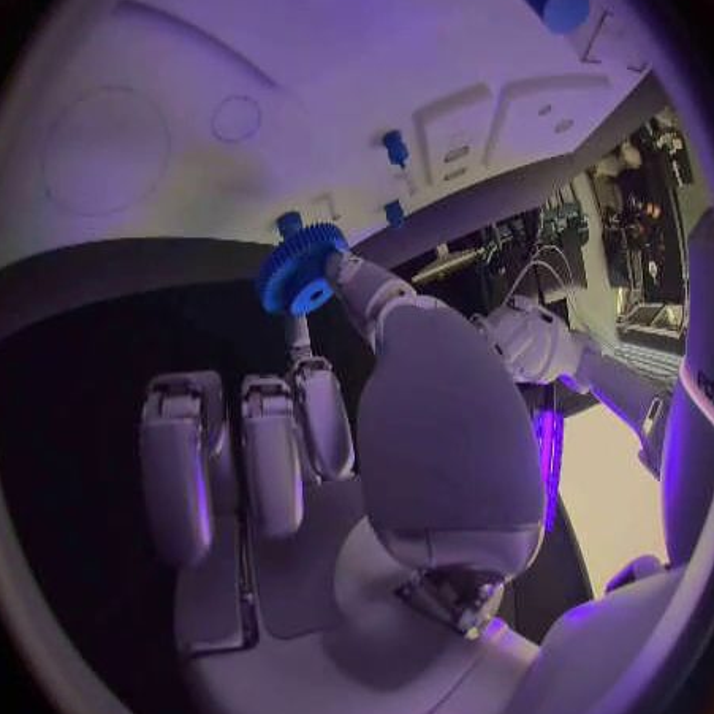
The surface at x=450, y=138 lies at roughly 11.9 cm from the camera.
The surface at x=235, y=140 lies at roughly 7.4 cm from the camera.
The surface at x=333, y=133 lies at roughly 9.9 cm from the camera.
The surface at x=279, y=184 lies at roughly 12.3 cm from the camera.
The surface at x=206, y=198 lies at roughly 9.8 cm from the camera.
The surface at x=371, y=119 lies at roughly 9.6 cm from the camera.
